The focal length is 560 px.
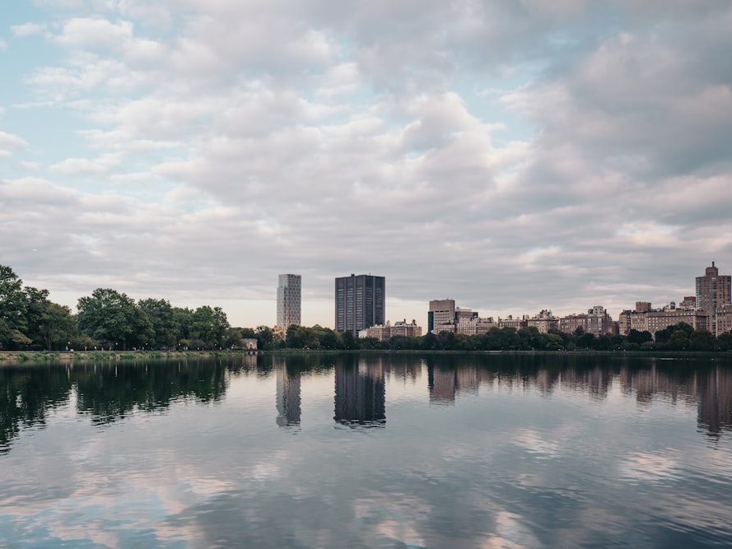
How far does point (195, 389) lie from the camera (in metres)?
74.8

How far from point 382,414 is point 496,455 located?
63.6ft

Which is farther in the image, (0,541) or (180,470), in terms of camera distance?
(180,470)

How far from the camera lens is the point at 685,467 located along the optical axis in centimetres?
3252

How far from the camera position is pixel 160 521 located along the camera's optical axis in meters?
22.3

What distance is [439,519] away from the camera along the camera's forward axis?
22.8 meters

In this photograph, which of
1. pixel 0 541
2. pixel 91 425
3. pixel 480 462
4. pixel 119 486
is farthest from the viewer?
pixel 91 425

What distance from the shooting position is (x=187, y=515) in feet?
75.3

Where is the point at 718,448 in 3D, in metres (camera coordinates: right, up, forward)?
(23.99, -11.87, 38.51)

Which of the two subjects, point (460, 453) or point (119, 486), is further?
point (460, 453)

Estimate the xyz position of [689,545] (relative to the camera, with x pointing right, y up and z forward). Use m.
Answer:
(11.90, -9.99, 20.78)

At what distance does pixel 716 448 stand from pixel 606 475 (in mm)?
13155

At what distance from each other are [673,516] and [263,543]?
1719cm

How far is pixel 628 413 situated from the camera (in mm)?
54620

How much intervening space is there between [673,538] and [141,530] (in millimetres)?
20402

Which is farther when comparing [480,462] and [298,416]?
[298,416]

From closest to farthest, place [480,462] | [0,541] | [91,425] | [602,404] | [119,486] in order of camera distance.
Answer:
[0,541] < [119,486] < [480,462] < [91,425] < [602,404]

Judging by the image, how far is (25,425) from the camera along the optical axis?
43.5 m

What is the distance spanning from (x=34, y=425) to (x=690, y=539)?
44341mm

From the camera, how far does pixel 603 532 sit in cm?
2189

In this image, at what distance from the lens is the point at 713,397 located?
7034 centimetres

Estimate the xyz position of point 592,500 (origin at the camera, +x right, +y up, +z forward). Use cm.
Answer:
(1044, -1044, 2595)

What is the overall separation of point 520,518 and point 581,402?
44.7m
